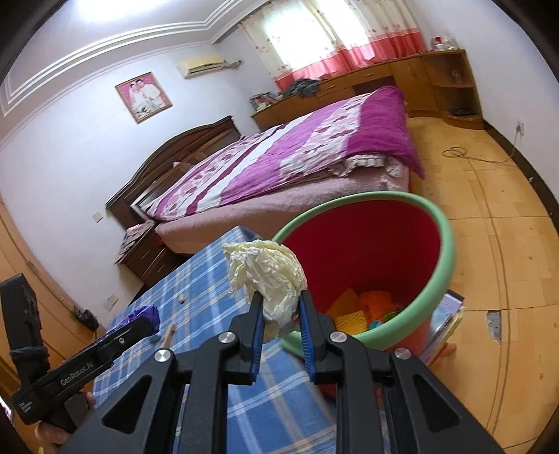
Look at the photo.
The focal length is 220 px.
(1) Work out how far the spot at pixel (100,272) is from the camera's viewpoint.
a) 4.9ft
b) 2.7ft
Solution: a)
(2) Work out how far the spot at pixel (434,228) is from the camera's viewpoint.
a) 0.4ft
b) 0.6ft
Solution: b)
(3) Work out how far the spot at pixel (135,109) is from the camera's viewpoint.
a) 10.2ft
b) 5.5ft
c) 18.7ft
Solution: b)
